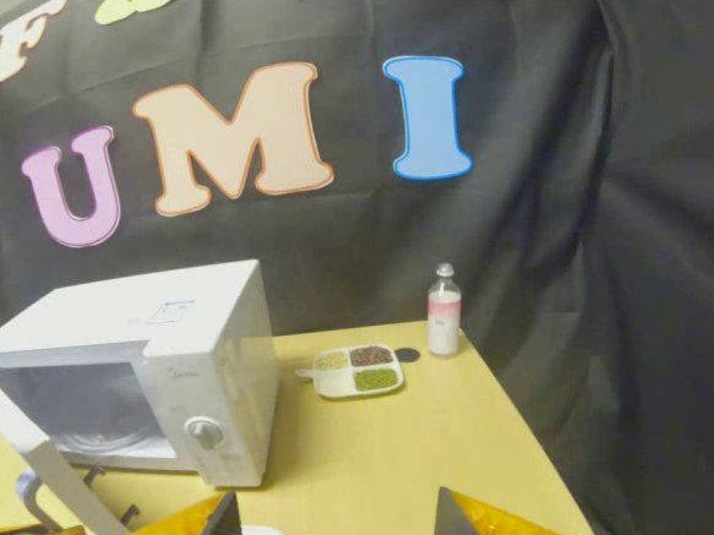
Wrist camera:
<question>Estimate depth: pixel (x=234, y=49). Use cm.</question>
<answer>61.5</answer>
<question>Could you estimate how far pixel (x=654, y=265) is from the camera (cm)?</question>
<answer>58.9</answer>
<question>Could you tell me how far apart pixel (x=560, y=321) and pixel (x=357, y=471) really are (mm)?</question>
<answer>667</answer>
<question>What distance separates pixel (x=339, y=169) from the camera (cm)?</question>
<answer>72.3</answer>
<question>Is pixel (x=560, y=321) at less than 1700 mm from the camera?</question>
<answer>Yes.</answer>
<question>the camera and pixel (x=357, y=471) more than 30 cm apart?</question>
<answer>Yes.</answer>
